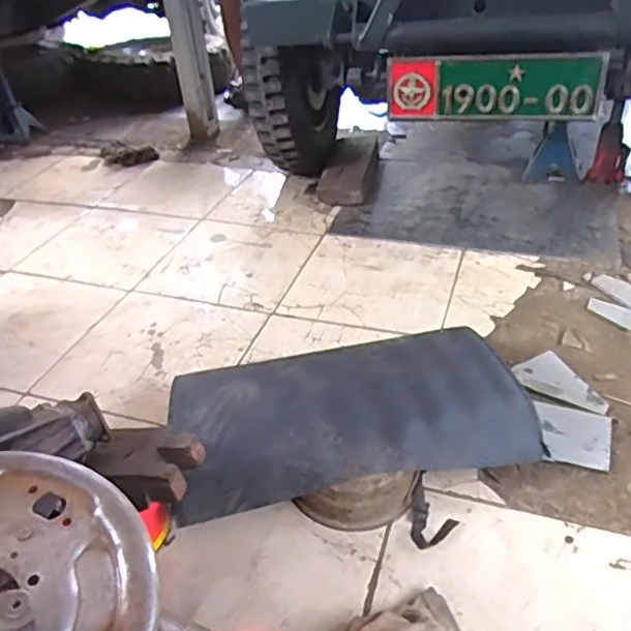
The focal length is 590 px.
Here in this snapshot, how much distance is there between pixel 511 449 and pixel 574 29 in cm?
80.1

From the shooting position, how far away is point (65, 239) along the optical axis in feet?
5.483

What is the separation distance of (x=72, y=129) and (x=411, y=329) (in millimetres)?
1621

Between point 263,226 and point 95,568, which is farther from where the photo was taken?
point 263,226

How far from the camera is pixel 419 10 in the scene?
1.219m

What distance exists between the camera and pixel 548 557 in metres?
0.882

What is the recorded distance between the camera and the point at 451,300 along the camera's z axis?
138.1 centimetres

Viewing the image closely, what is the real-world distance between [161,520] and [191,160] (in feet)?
4.699

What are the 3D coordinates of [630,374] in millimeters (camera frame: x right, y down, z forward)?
(624, 118, 1168)

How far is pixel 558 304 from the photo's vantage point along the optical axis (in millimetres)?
1339

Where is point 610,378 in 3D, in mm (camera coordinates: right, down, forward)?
(582, 123, 1162)

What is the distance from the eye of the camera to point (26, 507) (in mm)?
540

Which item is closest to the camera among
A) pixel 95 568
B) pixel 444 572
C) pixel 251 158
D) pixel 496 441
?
pixel 95 568

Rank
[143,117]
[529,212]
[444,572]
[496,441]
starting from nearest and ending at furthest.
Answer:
[444,572] < [496,441] < [529,212] < [143,117]

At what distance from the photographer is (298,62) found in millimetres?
1598

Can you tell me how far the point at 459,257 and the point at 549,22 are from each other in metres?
0.560

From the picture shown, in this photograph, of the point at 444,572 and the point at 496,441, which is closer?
the point at 444,572

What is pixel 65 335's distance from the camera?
1.344m

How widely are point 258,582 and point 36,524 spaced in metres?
0.438

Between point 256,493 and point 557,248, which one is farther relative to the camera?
point 557,248

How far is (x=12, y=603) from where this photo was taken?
1.482ft

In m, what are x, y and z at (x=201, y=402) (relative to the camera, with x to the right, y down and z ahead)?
(-0.194, 0.149, 1.004)

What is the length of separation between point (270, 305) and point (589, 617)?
89.6cm
